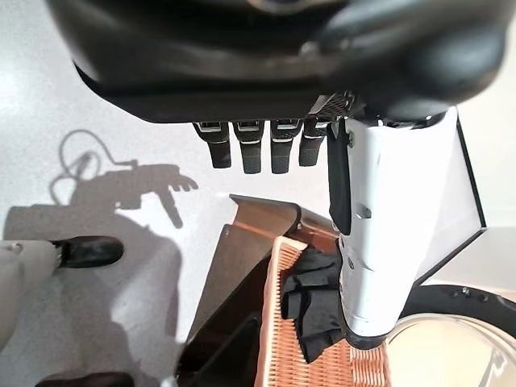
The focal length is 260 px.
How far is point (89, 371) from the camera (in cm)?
53.0
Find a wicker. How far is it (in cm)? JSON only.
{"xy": [344, 366], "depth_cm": 36.2}
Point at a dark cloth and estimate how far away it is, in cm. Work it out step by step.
Position in the image: (310, 294)
Edge pixels: (310, 247), (313, 359)
Size in the image = sqrt((313 - 310)^2 + (359 - 247)^2) = 112 px
Real size: about 14.0 cm
Distance = focal length * real size / size in the image = 260 * 14.0 / 112 = 32.5 cm
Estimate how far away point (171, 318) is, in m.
0.61
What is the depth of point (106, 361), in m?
0.55
